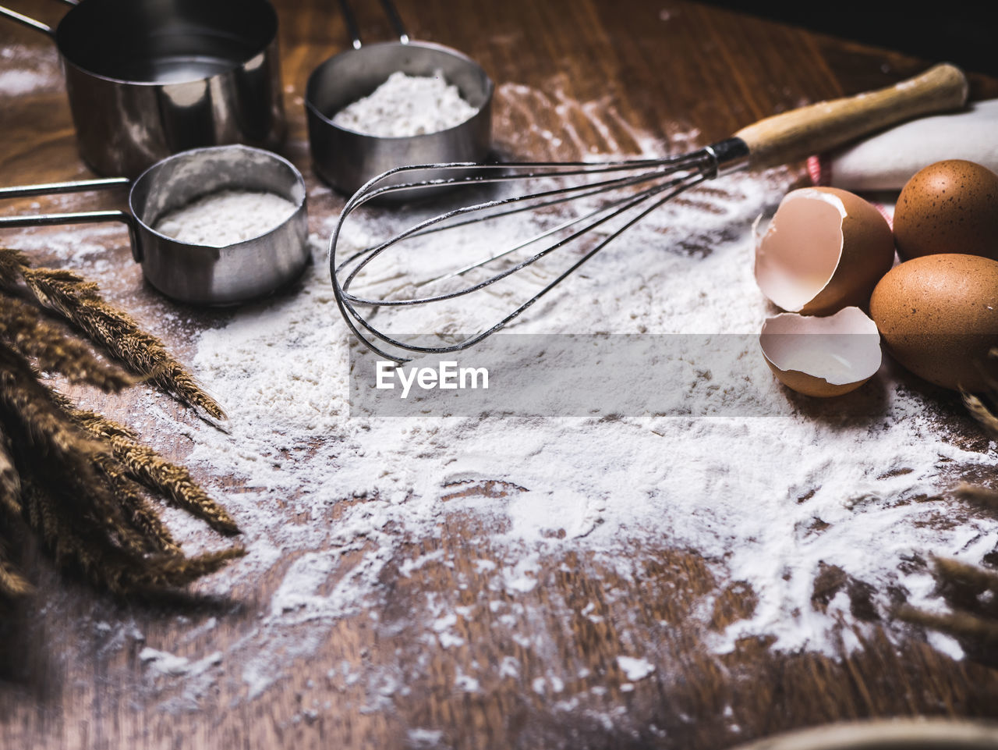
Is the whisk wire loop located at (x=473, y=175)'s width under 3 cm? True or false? false
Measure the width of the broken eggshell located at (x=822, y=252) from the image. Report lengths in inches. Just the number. 1.8
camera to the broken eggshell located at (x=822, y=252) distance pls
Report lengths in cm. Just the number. 46.3
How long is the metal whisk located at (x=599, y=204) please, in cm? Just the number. 26.2
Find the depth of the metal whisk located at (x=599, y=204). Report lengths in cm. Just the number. 51.6
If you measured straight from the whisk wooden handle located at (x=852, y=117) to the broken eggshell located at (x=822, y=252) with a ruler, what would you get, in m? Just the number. 0.080
